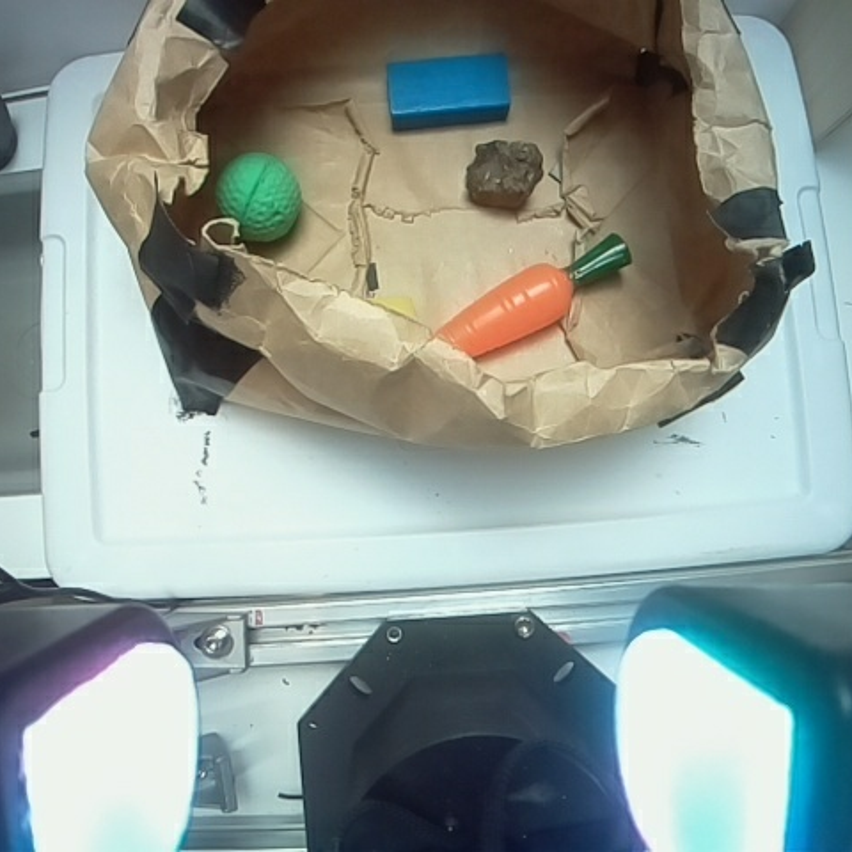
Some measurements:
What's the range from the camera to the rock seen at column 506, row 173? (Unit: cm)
Roughly 28.7 centimeters from the viewpoint.
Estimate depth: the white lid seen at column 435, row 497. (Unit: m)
Estimated at 0.296 meters.
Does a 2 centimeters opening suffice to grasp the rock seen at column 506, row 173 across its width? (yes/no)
No
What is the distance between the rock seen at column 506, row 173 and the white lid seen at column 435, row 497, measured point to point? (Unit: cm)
About 16.6 centimeters, straight-line.
